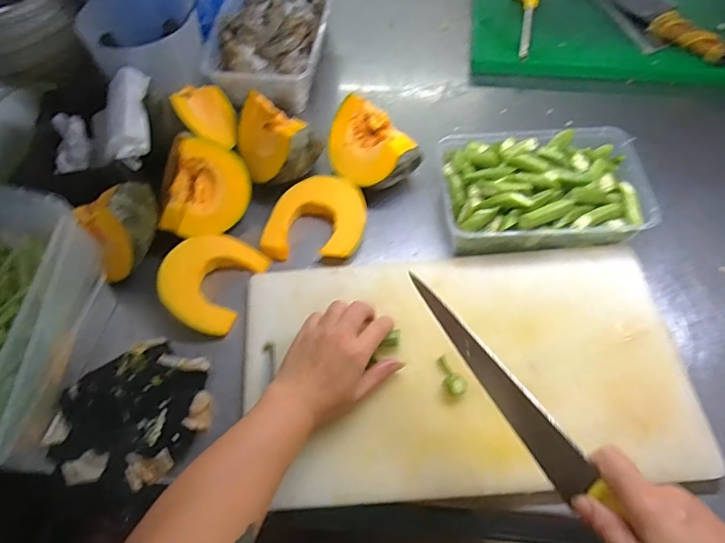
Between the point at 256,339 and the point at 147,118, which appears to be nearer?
the point at 256,339

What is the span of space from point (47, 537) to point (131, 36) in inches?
29.27

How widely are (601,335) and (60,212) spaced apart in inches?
22.00

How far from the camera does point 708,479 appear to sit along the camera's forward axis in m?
0.467

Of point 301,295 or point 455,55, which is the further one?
point 455,55

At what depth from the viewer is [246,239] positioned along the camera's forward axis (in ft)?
2.105

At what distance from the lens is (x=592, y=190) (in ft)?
1.894

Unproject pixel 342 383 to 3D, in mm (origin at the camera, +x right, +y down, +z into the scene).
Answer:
(-19, 103, 465)

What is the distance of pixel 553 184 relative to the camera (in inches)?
22.58

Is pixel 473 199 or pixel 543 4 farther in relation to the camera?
pixel 543 4

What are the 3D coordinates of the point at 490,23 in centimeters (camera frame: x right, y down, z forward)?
(20.5, -40.0, 82.2)

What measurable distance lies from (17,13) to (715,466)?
1.172 metres

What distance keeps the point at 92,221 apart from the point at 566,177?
1.720 feet

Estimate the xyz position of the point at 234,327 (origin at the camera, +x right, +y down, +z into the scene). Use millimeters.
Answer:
(-145, 64, 565)

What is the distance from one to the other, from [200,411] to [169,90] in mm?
434

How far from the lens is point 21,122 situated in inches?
29.92

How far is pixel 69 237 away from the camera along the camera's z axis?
1.558 ft

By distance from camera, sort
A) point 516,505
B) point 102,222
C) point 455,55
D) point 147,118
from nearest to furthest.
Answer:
point 516,505
point 102,222
point 147,118
point 455,55

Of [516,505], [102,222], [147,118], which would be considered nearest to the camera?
[516,505]

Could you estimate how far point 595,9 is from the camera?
2.637ft

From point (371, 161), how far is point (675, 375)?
0.389 m

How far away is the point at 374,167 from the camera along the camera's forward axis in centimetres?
60.0

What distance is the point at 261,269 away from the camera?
60.6 centimetres
